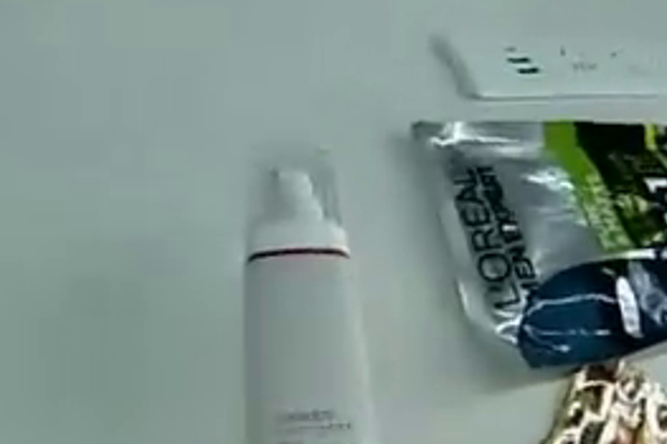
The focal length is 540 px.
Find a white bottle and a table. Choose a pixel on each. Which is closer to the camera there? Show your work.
White bottle: pixel (310, 402), depth ≈ 10.9 cm
Table: pixel (6, 186), depth ≈ 20.0 cm
Depths: 10.9 < 20.0
Closer: white bottle
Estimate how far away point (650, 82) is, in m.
0.272
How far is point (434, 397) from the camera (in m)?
0.156
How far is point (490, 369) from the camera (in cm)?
16.2
